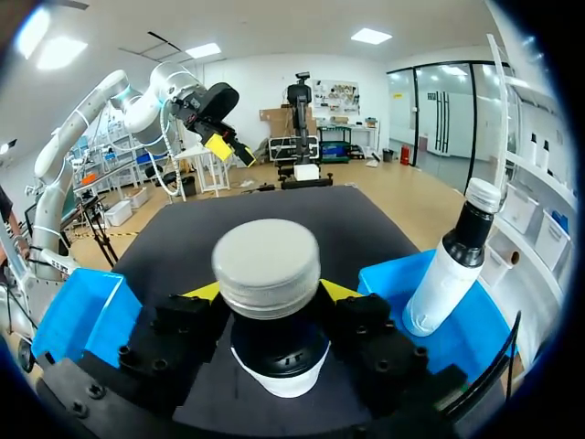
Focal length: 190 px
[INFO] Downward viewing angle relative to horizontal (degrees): 31
